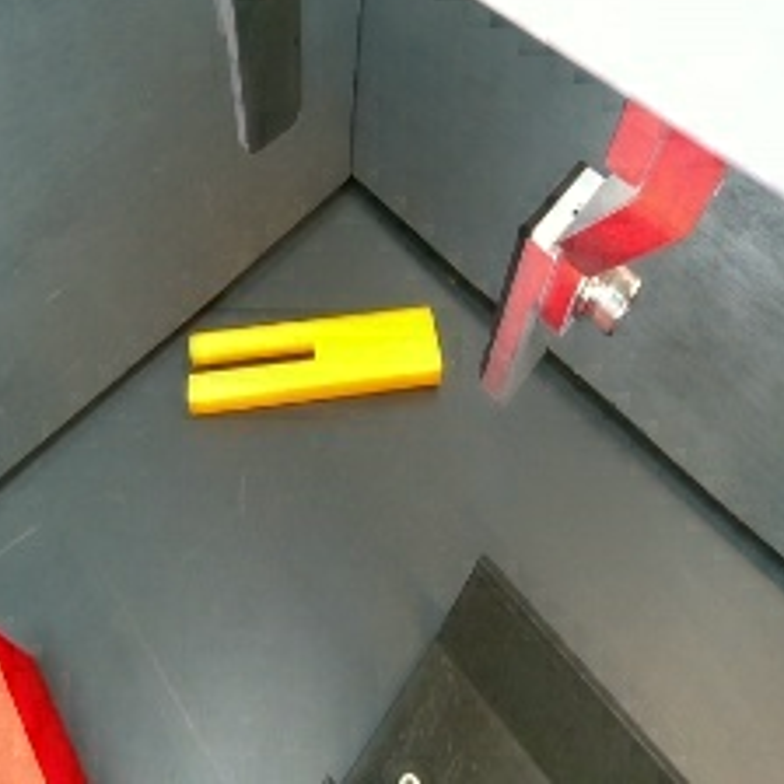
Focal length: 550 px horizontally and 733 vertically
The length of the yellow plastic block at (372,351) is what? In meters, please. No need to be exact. 0.15
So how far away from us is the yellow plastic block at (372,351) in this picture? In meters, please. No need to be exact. 0.33
